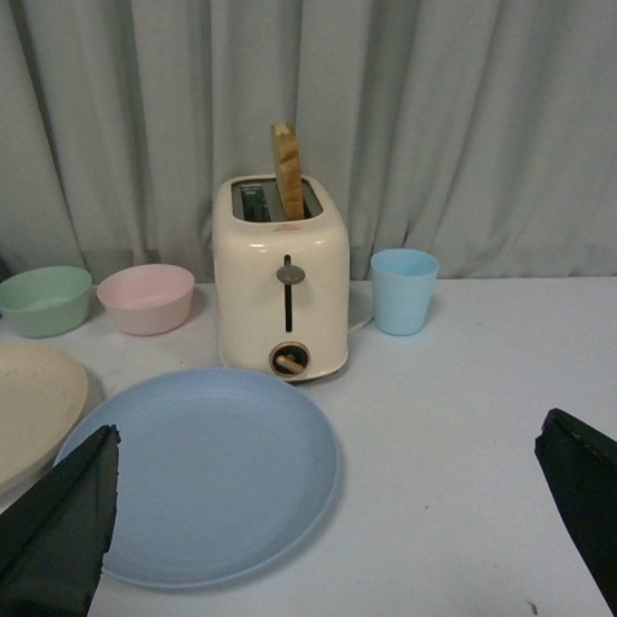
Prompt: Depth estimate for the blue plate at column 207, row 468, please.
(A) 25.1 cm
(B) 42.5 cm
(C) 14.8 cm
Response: B

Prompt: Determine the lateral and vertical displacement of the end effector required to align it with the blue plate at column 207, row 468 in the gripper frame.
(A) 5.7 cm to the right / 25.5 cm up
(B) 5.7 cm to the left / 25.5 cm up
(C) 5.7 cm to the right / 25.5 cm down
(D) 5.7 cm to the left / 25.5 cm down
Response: D

